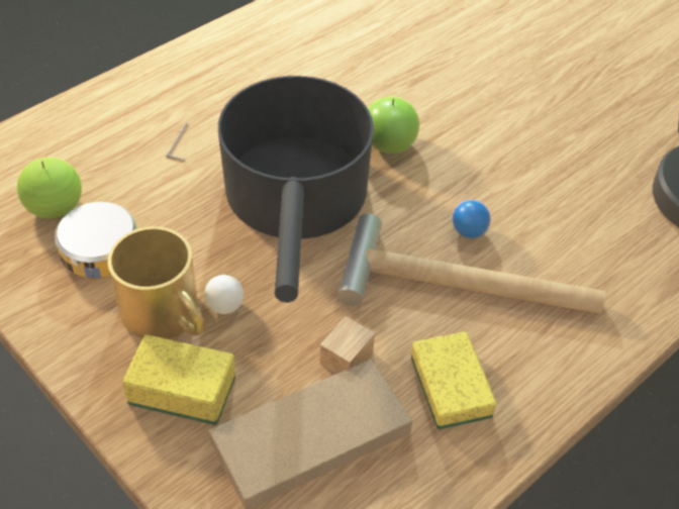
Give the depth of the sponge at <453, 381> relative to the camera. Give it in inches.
Roughly 37.1 inches
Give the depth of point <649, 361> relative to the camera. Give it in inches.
Roughly 39.2 inches
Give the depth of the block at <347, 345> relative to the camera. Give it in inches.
Roughly 37.7 inches
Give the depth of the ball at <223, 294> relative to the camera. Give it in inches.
Roughly 39.0 inches
